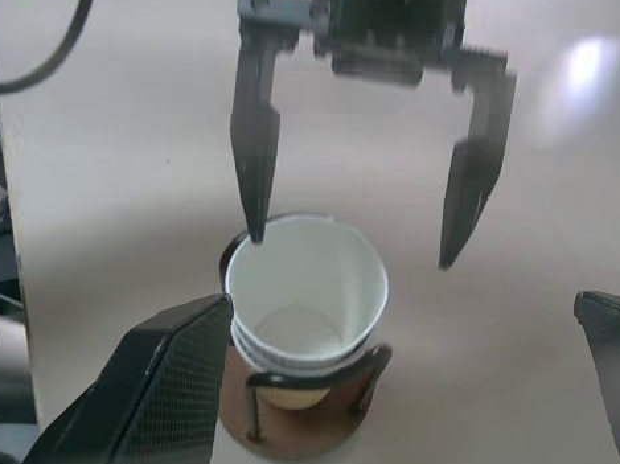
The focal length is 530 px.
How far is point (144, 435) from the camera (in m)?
0.06
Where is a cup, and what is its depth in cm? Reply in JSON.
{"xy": [307, 300], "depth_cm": 28.2}
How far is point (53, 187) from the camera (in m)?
0.38
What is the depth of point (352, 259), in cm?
25.4
